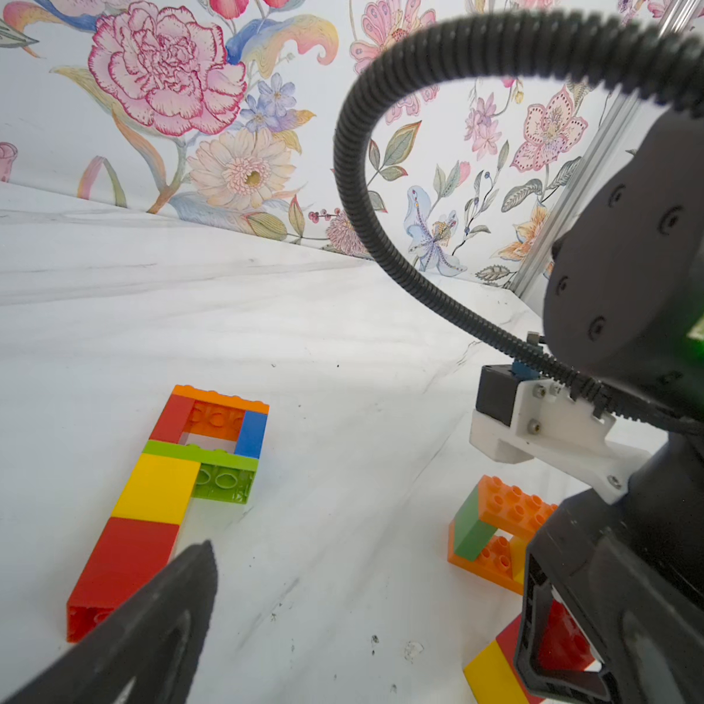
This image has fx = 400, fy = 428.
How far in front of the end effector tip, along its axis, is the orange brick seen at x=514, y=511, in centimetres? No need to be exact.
12
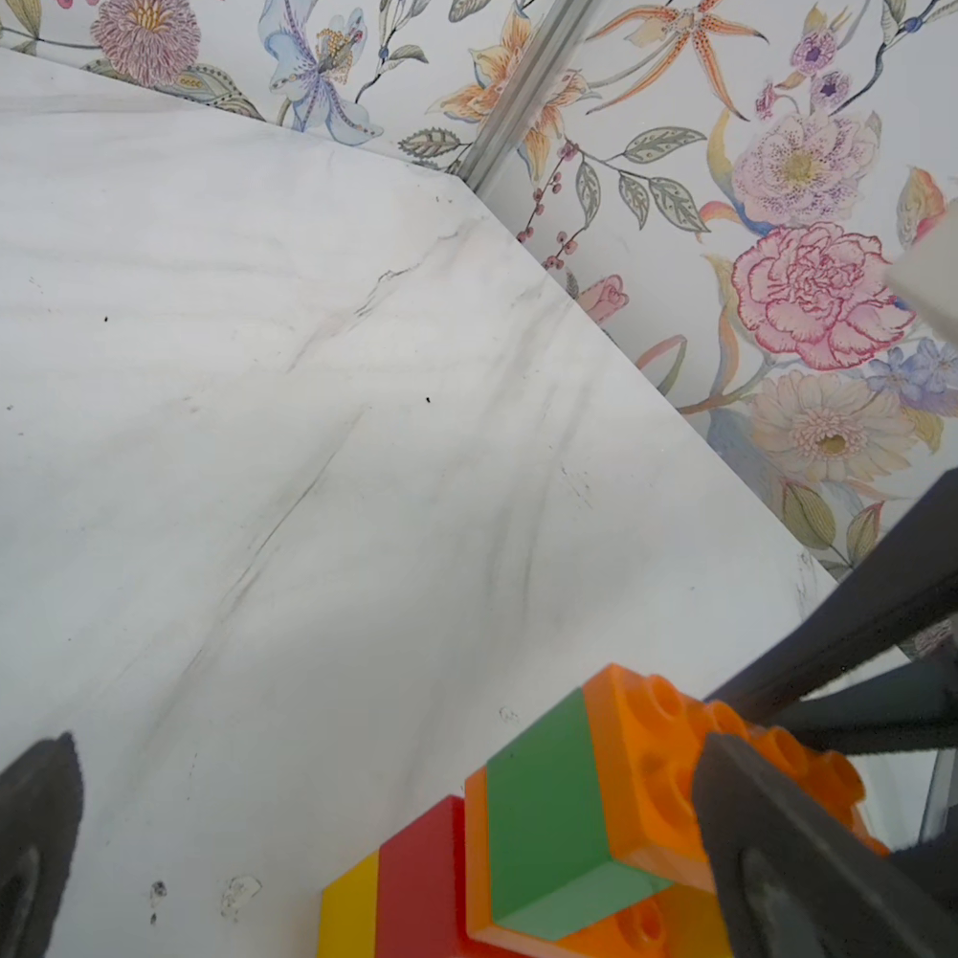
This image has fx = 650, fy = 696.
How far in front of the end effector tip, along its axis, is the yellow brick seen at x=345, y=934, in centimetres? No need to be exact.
4
